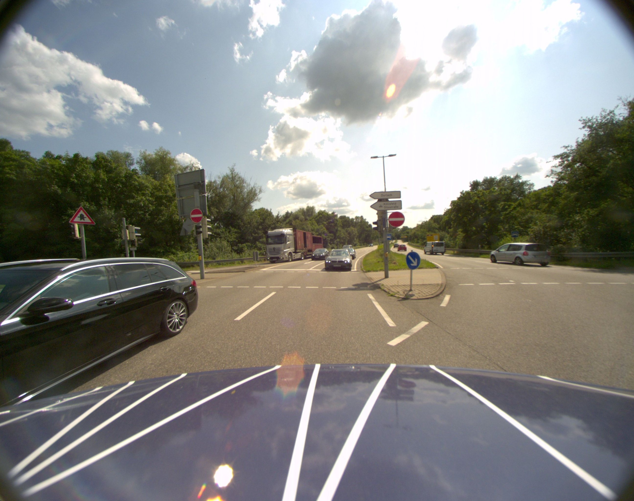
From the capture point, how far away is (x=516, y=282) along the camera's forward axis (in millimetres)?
9004

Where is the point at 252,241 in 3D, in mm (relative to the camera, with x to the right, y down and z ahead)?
(-11786, -2022, 39898)

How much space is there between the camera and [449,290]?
8047 mm

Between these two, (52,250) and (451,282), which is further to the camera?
(52,250)

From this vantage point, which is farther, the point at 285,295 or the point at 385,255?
the point at 385,255

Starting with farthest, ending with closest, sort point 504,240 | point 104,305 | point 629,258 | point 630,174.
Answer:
1. point 504,240
2. point 629,258
3. point 630,174
4. point 104,305

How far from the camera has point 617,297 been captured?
6310 mm

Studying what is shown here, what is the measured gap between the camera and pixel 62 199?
1914cm

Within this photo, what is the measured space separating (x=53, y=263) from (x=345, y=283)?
2776 centimetres

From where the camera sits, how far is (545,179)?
18.7m

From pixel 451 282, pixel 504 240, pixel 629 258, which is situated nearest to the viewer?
pixel 451 282

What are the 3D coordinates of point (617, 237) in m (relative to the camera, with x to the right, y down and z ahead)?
(19.60, -1.03, 14.59)

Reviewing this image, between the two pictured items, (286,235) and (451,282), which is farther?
(286,235)

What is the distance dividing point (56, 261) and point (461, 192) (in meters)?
47.2

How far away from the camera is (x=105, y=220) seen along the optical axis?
68.3ft

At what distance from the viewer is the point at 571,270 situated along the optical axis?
43.9ft

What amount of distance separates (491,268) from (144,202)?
3226cm

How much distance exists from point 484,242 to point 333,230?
1969 inches

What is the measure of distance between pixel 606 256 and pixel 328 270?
17516mm

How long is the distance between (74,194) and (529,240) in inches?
1609

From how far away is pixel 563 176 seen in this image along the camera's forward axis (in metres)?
16.4

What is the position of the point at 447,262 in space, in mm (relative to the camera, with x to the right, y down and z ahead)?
(11106, 836, 19144)

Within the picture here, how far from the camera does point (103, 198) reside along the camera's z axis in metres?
21.4
